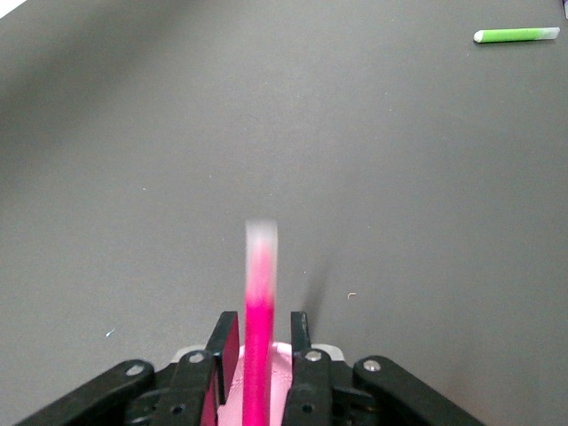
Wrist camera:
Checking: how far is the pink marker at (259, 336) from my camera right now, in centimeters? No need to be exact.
15cm

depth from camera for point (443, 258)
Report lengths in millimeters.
327mm

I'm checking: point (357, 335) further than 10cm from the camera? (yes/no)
yes

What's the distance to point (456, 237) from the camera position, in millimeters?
339mm

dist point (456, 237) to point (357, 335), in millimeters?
144mm

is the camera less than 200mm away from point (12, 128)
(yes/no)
no

